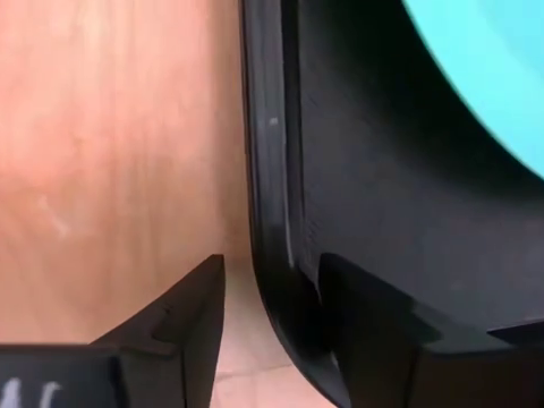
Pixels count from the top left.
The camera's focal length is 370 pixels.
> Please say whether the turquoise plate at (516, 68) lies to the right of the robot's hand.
yep
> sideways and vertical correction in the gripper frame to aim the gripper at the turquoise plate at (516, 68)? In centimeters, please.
right: 7.0 cm; up: 5.6 cm
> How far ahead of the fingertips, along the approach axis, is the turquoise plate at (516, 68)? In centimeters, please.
1.5 cm
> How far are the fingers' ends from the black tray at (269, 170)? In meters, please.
0.033 m
